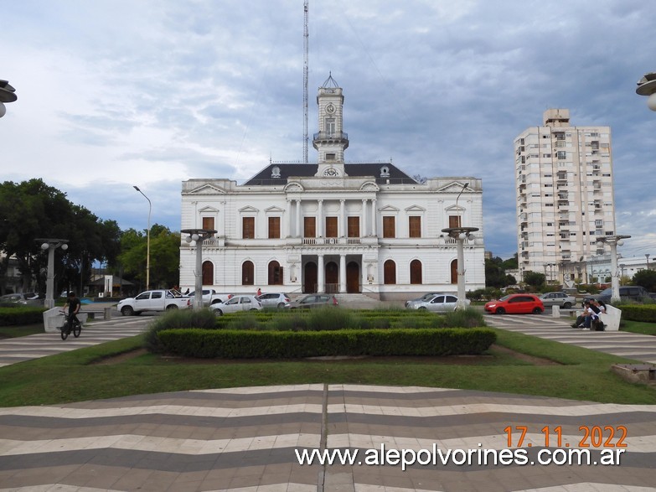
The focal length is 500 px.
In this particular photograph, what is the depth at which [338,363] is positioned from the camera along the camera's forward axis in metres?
12.1

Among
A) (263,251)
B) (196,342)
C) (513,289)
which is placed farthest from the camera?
(513,289)

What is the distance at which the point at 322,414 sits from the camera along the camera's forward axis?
7328 mm

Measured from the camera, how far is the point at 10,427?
6953 mm

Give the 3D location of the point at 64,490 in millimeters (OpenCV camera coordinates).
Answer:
(-2547, 2361, 4816)

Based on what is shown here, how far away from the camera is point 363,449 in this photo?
5.92 metres

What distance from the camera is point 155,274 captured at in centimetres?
6272

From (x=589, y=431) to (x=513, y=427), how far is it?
100cm

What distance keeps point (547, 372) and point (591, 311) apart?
1262cm

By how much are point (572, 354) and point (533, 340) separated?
10.2 feet

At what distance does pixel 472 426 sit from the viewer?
22.6 feet

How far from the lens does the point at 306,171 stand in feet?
185

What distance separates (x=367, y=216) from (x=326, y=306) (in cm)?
3515

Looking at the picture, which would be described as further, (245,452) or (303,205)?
(303,205)

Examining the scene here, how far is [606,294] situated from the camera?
36156 mm

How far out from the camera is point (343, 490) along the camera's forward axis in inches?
190

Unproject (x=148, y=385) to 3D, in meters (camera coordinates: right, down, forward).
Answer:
(-3.35, 2.60, 9.32)

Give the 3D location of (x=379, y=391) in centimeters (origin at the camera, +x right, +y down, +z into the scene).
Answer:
(93, 260, 895)

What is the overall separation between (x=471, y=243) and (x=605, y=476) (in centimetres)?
4628

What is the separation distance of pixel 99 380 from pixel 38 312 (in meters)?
15.8

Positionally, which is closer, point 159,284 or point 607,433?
point 607,433

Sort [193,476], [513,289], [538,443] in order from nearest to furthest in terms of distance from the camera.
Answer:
[193,476], [538,443], [513,289]

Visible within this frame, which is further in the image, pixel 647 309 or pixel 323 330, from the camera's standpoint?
pixel 647 309
